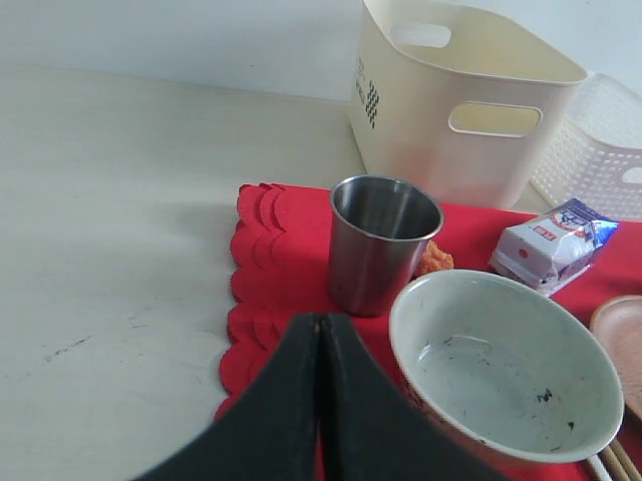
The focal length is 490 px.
1. Which of these two is further from the camera: the surface at <470, 326>, the surface at <138, 48>?
The surface at <138, 48>.
2. What distance separates the surface at <28, 453> from the camera in inches?
9.8 inches.
3. The surface at <84, 425> and the surface at <80, 67>: which one is nearer to the camera?
The surface at <84, 425>.
4. From the camera, how far is the surface at <273, 320> in inches?
12.9 inches.
